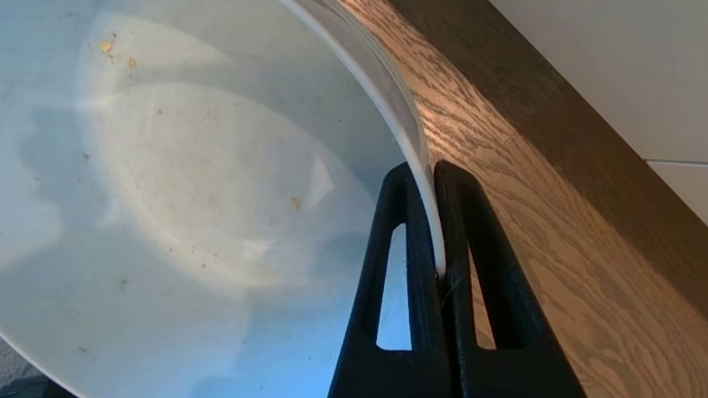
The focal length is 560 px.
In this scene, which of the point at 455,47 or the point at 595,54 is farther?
the point at 455,47

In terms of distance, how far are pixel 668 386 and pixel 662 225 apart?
0.708 ft

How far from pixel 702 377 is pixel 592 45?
0.52 meters

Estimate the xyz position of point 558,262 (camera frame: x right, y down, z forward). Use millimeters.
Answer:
(254, 79, 676)

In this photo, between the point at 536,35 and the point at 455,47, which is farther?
the point at 455,47

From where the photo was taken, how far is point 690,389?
27.70 inches

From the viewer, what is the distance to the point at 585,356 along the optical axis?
69.1 cm

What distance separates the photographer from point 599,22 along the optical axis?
0.41 meters

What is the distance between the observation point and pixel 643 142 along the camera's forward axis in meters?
0.52

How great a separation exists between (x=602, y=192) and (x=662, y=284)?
0.15m

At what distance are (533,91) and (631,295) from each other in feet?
0.95

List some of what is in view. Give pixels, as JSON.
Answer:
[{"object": "white dish", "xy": [144, 168]}]

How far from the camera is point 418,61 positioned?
25.25 inches

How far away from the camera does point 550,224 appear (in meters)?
0.67

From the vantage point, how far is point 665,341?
69.4 cm

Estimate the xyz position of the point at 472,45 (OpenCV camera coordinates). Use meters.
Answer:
(0.138, -0.180, 0.641)

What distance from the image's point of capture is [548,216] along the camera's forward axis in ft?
2.19

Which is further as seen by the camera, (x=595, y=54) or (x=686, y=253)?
(x=686, y=253)
